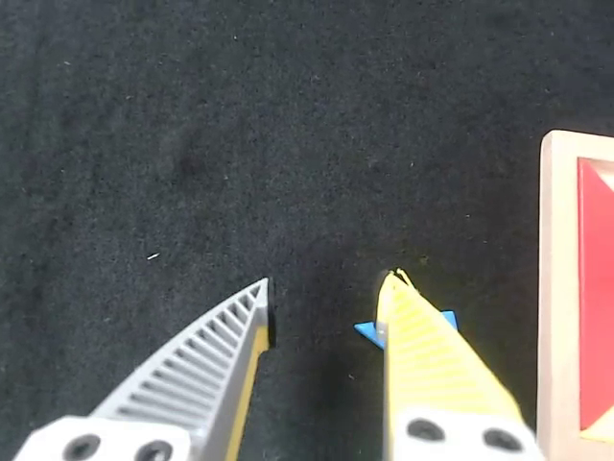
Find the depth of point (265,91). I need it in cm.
~17.8 cm
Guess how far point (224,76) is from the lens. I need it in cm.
~18.0 cm
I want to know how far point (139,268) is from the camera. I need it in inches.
~6.3 in
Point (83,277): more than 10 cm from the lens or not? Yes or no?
yes
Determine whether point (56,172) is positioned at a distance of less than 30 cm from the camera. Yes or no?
yes
